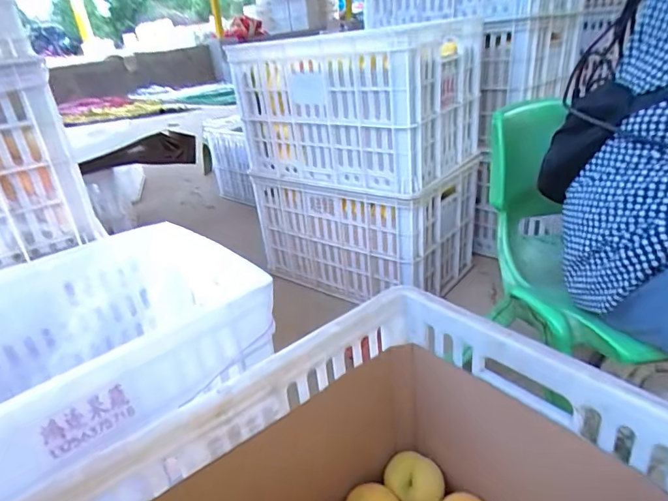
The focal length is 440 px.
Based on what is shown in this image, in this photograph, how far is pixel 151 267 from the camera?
0.80m

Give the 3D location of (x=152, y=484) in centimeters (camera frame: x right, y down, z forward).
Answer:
(-15.5, 20.0, 37.8)

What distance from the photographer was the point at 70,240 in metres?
0.74

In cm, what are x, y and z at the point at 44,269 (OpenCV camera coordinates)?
(-47.2, 3.0, 71.9)

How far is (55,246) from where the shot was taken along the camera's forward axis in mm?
734

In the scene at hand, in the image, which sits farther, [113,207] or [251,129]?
[113,207]

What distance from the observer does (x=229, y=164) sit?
6.096 feet

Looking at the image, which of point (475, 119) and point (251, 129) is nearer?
point (475, 119)

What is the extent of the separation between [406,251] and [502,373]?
0.49 m

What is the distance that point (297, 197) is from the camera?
3.518ft

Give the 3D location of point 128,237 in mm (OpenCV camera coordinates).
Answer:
(-361, -22, 777)

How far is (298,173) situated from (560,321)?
666 mm

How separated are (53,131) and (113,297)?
0.28m

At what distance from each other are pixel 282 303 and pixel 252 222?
61.1cm

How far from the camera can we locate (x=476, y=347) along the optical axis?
468 millimetres

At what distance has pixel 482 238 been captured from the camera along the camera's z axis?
1.25 m

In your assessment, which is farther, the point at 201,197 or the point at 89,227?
the point at 201,197

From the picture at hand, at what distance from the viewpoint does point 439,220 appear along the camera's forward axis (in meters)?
0.98

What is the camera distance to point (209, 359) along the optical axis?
21.88 inches

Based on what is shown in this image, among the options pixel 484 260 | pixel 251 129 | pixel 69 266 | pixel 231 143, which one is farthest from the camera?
pixel 231 143

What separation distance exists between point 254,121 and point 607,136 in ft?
2.54

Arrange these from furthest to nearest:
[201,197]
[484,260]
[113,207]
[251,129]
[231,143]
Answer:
[201,197], [231,143], [113,207], [484,260], [251,129]

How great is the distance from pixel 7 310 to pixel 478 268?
3.369ft
